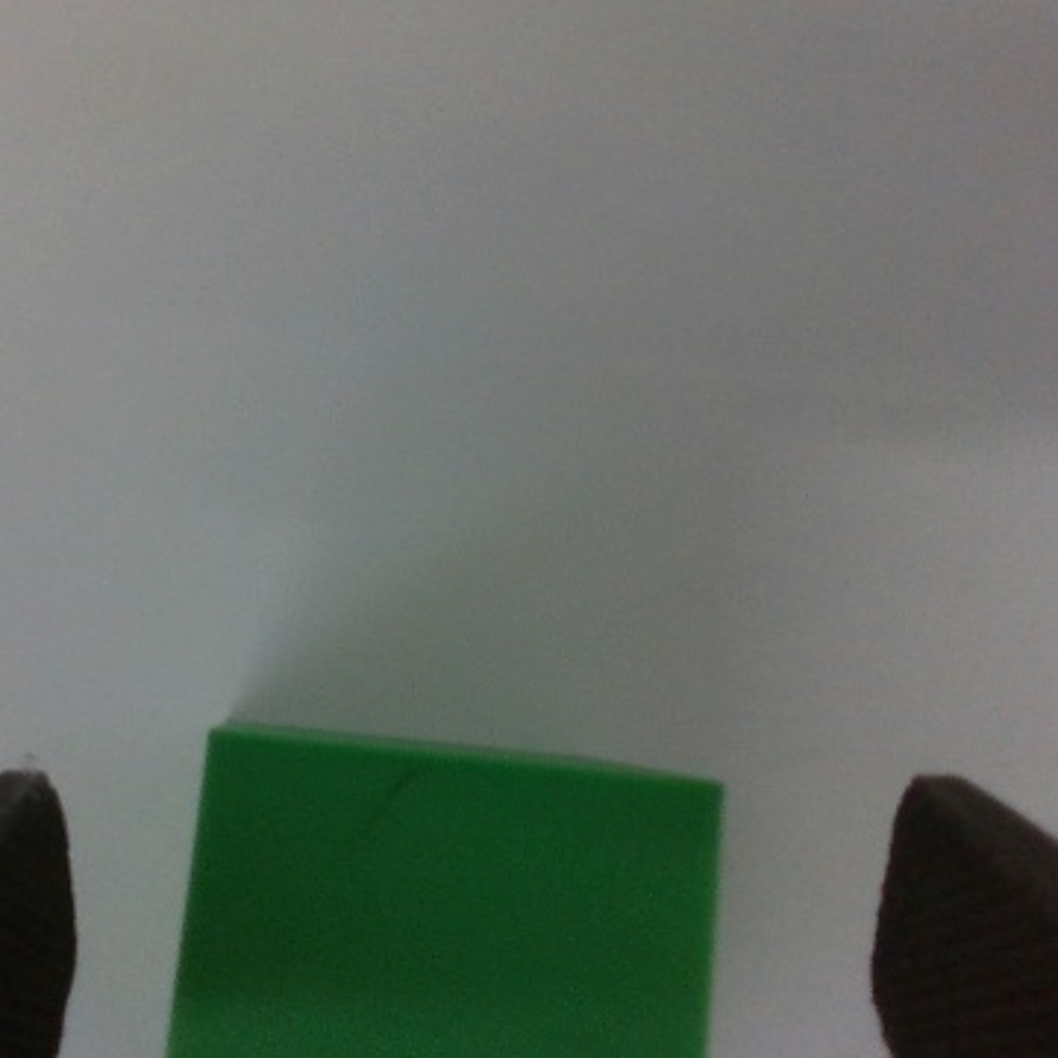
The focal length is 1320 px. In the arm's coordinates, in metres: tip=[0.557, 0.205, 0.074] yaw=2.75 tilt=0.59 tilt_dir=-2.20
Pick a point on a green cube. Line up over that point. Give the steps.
Green cube: pixel (448, 894)
Where the gripper would land: (430, 887)
Offset right in the picture: about 0.001 m
Offset up in the picture: about -0.001 m
Picture right, in the arm's axes = (cos(yaw), sin(yaw)) = (cos(2.75), sin(2.75)) = (-0.924, 0.382)
Picture up, in the arm's axes = (-sin(yaw), cos(yaw)) = (-0.382, -0.924)
Move = offset right * picture right + offset up * picture up = 0.001 * (-0.924, 0.382) + (-0.001) * (-0.382, -0.924) = (-0.001, 0.001) m
Goal = tip + move = (0.557, 0.205) + (-0.001, 0.001) = (0.556, 0.206) m
Length of the move = sqrt((-0.001)^2 + 0.001^2) = 0.001 m
Lined up to begin with (within 0.02 m)? 0.001 < 0.02, so yes
